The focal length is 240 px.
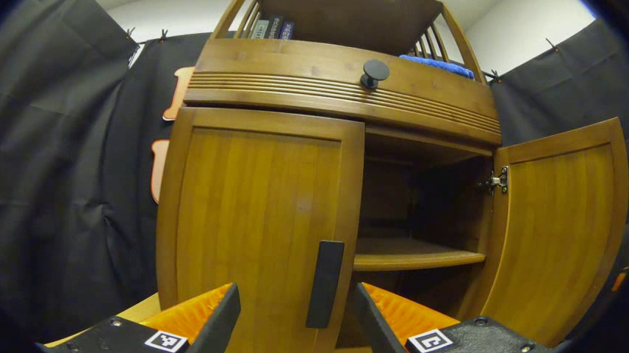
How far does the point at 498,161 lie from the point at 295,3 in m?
0.748

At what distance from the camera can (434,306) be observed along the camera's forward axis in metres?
0.428

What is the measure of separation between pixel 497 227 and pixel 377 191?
1.246 feet

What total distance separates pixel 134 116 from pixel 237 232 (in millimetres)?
919

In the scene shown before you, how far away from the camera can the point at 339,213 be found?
29.8cm

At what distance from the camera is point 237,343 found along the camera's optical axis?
0.866 feet

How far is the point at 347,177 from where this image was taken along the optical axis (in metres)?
0.305

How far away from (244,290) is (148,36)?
4.945 feet

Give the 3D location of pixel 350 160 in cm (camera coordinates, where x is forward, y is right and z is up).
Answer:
(30.7, 4.8, 2.4)

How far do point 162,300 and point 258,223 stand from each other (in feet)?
0.706

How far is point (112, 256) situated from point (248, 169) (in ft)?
3.063

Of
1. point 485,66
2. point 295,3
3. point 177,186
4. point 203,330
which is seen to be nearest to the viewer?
point 203,330

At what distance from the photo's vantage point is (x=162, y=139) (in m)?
0.773

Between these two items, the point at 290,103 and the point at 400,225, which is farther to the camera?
the point at 400,225

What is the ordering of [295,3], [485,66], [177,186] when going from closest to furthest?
1. [177,186]
2. [295,3]
3. [485,66]

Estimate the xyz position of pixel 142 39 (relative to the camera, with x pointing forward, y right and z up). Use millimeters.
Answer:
(848, -965, 894)

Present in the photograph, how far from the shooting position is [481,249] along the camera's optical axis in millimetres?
328

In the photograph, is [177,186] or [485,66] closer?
[177,186]

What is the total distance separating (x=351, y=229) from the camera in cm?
29.7

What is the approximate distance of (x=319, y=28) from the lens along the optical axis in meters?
0.685

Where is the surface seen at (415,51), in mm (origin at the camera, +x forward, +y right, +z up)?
(675, 370, 504)

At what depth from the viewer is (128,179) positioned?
758 millimetres
